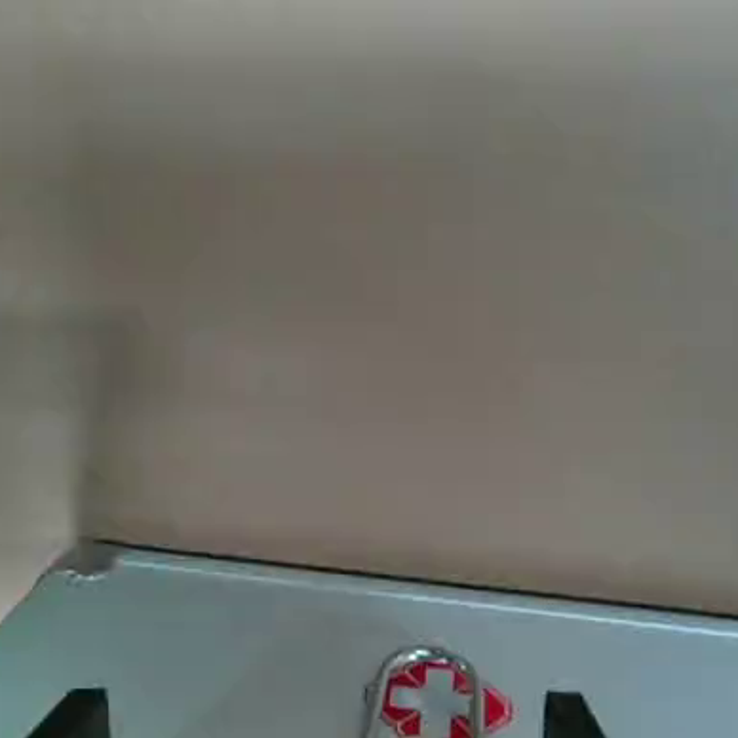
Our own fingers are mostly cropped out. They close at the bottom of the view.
lateral and vertical TCP move to the white cross at (442, 702): 2.5cm right, 0.8cm down.
the white cross at (442, 702) depth from viewpoint: 17.4cm.
